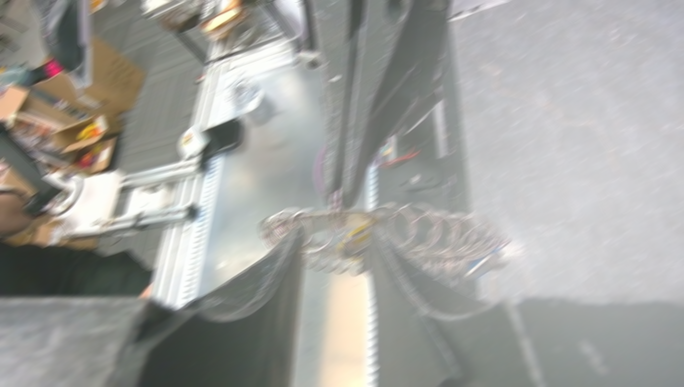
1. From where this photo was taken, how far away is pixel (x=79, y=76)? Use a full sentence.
The camera sees pixel (x=79, y=76) at a depth of 46.2 cm.
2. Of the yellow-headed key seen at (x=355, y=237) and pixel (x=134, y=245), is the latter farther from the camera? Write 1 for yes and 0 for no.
1
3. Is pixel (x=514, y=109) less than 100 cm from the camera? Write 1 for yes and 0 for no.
1
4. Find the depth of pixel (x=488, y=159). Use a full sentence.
From where the picture was taken, pixel (x=488, y=159) is about 51.8 cm away.
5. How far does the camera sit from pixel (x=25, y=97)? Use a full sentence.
Pixel (x=25, y=97) appears at a camera distance of 246.0 cm.
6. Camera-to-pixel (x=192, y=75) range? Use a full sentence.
Pixel (x=192, y=75) is at a depth of 243.5 cm.
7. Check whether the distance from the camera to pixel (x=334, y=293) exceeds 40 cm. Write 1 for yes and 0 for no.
1
